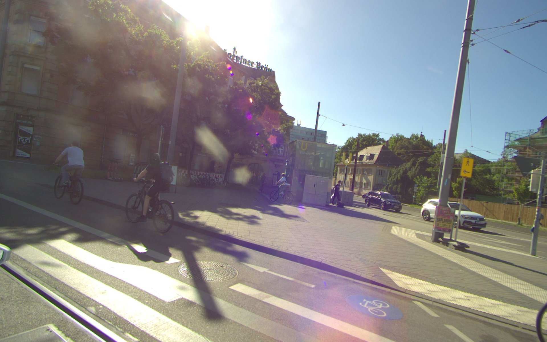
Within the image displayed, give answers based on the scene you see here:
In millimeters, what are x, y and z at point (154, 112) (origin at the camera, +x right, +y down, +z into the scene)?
(-9516, -5030, 22205)

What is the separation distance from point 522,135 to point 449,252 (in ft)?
140

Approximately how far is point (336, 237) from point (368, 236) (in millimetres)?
1531

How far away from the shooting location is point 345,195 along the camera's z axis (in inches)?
982

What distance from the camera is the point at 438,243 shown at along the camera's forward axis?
994cm

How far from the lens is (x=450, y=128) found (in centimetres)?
1002

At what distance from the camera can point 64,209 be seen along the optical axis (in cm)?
738

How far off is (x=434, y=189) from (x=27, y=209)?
2091 inches

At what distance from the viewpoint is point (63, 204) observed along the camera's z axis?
8182 millimetres

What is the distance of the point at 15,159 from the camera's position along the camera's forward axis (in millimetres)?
20762

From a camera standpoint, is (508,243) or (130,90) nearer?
(508,243)

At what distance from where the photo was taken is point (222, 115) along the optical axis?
31.2 metres

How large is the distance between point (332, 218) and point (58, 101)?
22.8 m

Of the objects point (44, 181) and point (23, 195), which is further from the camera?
point (44, 181)

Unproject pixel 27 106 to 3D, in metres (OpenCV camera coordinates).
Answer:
(-18.28, -5.11, 20.81)

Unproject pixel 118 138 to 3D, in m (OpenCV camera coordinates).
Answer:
(-14.88, -3.69, 26.71)

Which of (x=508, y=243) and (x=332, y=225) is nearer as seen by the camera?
(x=332, y=225)

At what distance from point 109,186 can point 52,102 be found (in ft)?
45.4

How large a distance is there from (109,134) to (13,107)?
6.57 m

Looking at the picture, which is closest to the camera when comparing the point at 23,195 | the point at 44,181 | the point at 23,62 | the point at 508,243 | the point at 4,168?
the point at 23,195

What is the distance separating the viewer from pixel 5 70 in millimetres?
21051

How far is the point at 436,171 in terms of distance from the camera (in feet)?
162

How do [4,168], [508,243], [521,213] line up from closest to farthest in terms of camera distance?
1. [508,243]
2. [4,168]
3. [521,213]
